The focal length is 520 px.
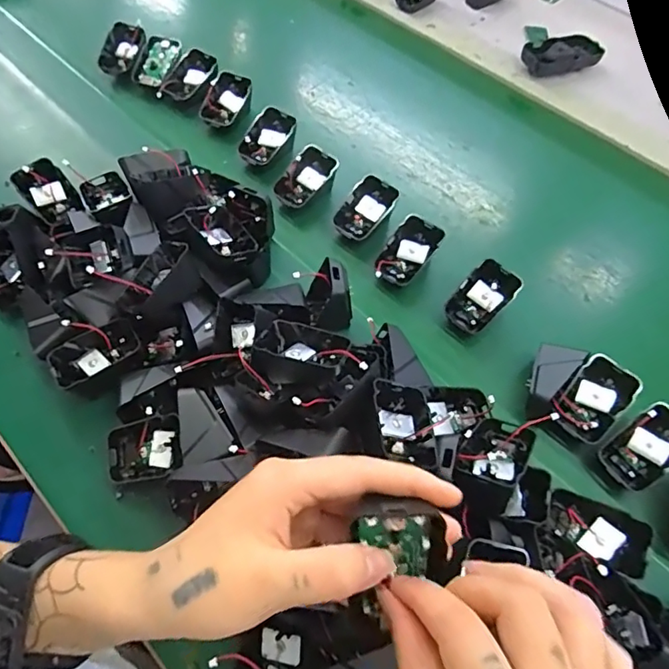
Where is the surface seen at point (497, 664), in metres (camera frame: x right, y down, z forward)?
(0.057, 0.115, 0.182)

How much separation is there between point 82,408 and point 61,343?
57mm

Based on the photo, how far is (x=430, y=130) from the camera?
24.71 inches

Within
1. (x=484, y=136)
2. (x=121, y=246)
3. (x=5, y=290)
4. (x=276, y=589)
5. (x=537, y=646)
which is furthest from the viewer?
(x=484, y=136)

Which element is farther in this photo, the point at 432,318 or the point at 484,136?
the point at 484,136

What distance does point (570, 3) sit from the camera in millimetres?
813

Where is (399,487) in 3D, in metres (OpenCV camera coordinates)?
(0.030, 0.070, 0.237)

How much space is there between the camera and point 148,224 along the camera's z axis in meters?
0.49

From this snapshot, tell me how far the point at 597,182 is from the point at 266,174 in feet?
1.31

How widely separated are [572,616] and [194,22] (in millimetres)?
1162

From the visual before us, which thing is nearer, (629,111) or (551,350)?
(551,350)

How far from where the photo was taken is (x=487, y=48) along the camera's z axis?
72.2 cm

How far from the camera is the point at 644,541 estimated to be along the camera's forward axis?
1.174 ft

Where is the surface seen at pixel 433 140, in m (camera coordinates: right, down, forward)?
(0.119, -0.234, 0.620)

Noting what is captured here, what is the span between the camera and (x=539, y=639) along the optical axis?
19.0cm

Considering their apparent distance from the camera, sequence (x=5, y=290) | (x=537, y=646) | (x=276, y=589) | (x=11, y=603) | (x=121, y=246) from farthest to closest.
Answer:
(x=5, y=290)
(x=121, y=246)
(x=11, y=603)
(x=276, y=589)
(x=537, y=646)

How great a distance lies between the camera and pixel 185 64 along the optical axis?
62.7cm

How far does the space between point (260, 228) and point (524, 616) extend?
381mm

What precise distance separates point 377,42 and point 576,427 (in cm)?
60.5

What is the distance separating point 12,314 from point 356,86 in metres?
0.50

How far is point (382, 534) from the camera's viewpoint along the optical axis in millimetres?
230

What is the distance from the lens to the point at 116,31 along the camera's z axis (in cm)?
64.4

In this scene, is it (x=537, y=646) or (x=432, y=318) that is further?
(x=432, y=318)
